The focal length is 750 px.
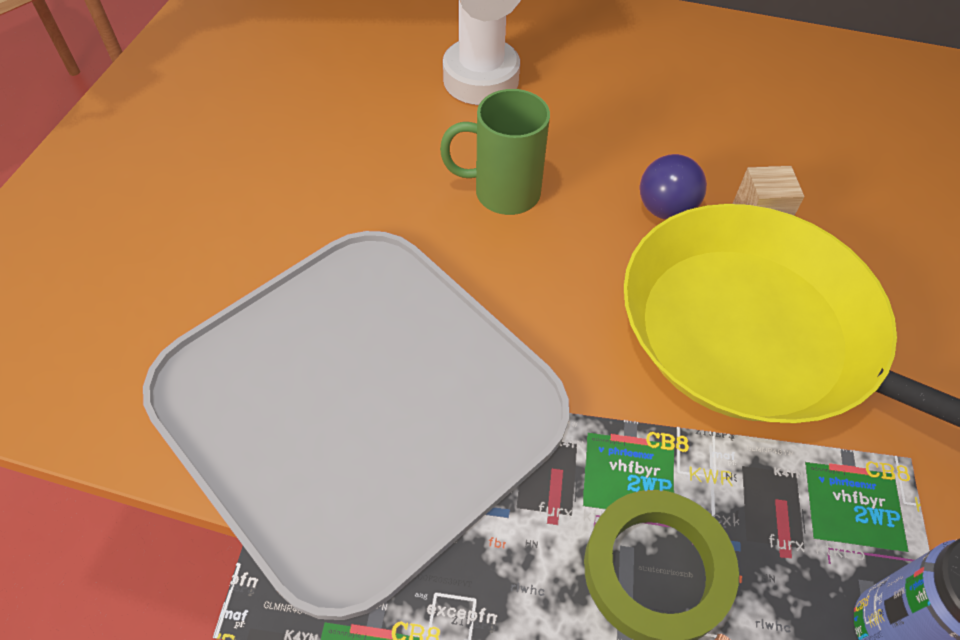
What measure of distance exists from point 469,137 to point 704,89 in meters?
0.297

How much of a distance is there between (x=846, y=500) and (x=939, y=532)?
0.073 meters

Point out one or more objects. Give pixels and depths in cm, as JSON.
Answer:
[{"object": "tray", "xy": [354, 419], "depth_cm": 65.0}, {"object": "mug", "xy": [503, 155], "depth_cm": 72.5}]

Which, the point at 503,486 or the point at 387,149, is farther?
the point at 387,149

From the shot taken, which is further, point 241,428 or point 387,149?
point 387,149

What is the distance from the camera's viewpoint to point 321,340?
0.696m

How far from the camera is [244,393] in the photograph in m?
0.663

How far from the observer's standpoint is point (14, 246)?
0.758 metres

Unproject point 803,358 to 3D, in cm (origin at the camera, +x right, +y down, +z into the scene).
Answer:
(29.7, 3.5, 69.3)

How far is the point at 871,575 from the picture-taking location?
0.585 meters

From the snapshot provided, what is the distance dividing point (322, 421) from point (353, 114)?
399 mm

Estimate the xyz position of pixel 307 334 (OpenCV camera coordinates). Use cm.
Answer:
(-16.0, 1.3, 69.9)

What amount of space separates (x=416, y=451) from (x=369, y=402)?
6.3cm

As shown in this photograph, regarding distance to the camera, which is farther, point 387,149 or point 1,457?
point 387,149

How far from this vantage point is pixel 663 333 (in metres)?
0.706

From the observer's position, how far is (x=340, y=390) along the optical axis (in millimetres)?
666

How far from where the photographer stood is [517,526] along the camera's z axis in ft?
1.976

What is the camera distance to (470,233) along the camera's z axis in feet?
2.551
